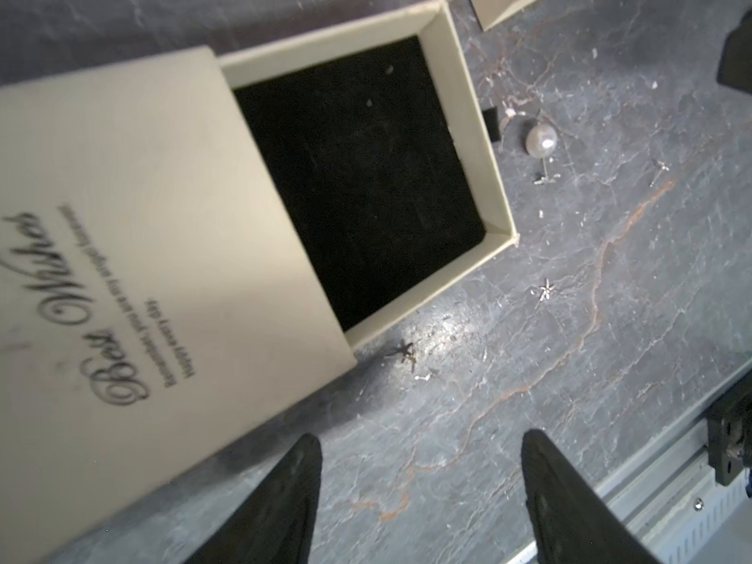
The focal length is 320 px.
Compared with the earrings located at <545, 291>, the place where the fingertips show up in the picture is lower.
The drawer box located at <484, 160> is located 9 cm from the end effector's fingertips.
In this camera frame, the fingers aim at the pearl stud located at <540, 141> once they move up.
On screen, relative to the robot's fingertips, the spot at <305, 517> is lower.
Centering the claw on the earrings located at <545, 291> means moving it 7 cm right and 1 cm up.
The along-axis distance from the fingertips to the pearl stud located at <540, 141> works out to 9 cm.
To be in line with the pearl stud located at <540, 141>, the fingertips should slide 6 cm right.
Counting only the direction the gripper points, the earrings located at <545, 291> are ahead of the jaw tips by 8 cm.
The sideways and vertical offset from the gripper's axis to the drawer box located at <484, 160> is 2 cm right and 7 cm up.
